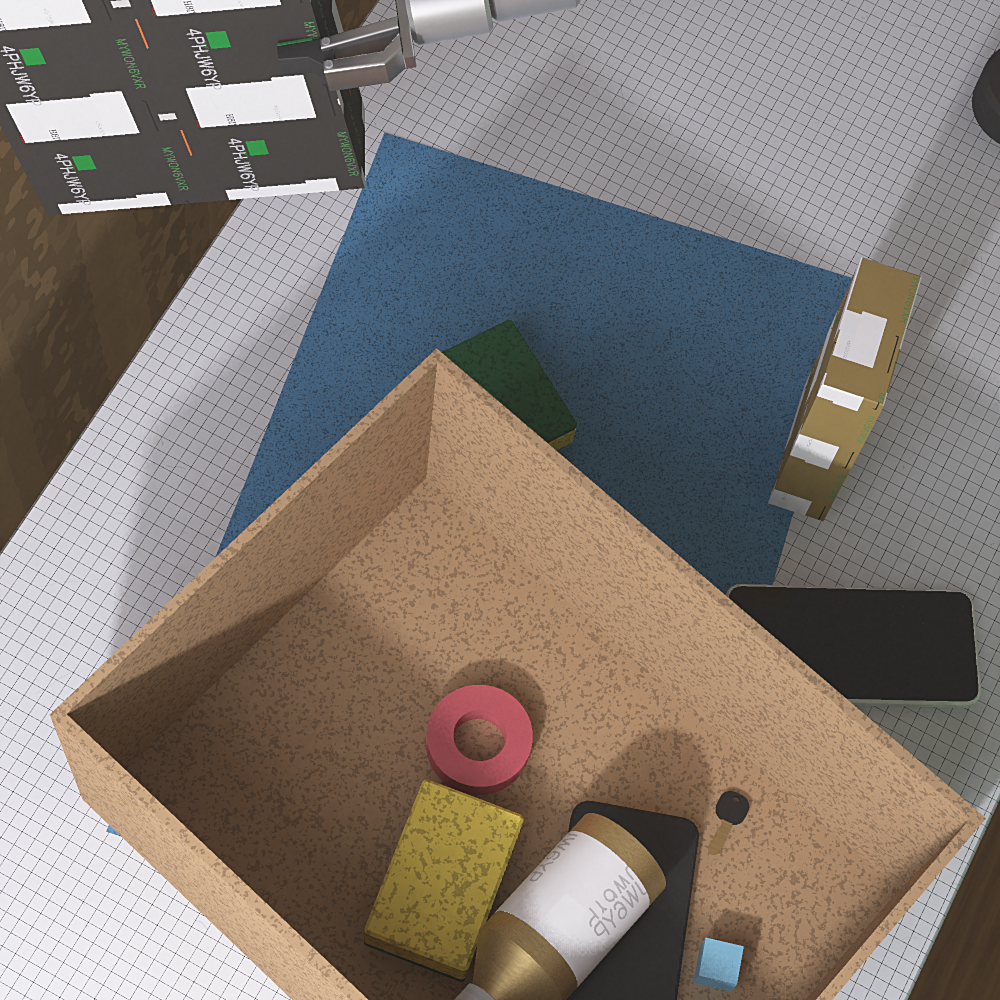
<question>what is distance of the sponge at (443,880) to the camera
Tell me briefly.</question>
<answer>Close to 1.32 m.</answer>
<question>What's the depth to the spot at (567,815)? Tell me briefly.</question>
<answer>Around 1.37 m.</answer>
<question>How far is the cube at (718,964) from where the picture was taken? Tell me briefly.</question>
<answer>Roughly 1.32 m from the viewpoint.</answer>
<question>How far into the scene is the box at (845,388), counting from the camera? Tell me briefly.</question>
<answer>The depth is 1.30 m.</answer>
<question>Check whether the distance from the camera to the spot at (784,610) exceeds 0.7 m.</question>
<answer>yes</answer>
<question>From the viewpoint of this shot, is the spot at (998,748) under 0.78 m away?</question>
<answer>no</answer>
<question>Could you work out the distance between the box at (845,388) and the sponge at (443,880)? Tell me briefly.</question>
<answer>Looks like 0.36 m.</answer>
